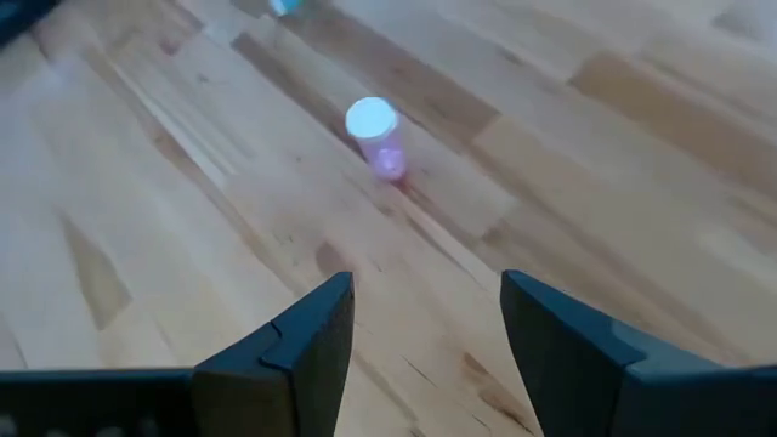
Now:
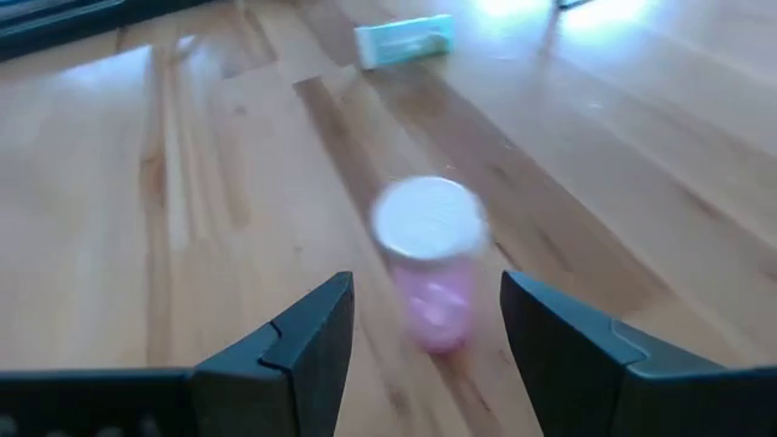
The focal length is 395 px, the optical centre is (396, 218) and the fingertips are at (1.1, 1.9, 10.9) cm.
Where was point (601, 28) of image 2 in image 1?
out of view
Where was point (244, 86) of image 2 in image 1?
[191, 57]
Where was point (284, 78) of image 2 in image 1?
[219, 40]
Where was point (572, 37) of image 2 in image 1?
out of view
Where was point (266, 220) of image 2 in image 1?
[268, 149]
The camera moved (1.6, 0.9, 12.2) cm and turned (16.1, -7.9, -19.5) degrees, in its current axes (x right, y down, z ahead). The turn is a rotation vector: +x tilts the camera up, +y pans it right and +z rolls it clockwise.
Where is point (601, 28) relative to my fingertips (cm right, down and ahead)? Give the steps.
Match in image 1: out of view, so can't triangulate
Depth ≈ 26.0 cm
Right of the camera ≈ 13.7 cm
Down from the camera ≈ -12.7 cm
From the fingertips = (right, down, depth) - fingertips = (13.7, -12.7, 26.0) - (1.1, 1.9, 10.9) = (12.6, -14.6, 15.1) cm
Between the fingers? no
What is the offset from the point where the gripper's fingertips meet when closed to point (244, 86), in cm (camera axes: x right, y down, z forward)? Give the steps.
Match in image 1: (191, 57)
Lens distortion: small
Corrected for the turn = (191, 57) rotated by (-16.1, 7.9, 19.5) degrees = (307, 137)
Shift in x = 307 - 244 = 63 px
Pixels from centre = 307 - 396 = -89 px
Depth = (focal length · move right - pixels from centre · move ahead) / shift = (395 · 1.6 - (-89) · 12.2) / 63 = (632 - (-1085.8)) / 63 = 1717.8 / 63 = 27.3 cm
Right of the camera = (x - centre x) · depth / focal length = (244 - 396) · 27.3 / 395 = -10.5 cm
Down from the camera = (y - centre y) · depth / focal length = (86 - 218) · 27.3 / 395 = -9.1 cm
From the fingertips = (right, down, depth) - fingertips = (-10.5, -9.1, 27.3) - (1.1, 1.9, 10.9) = (-11.6, -11.0, 16.4) cm
Between the fingers? no
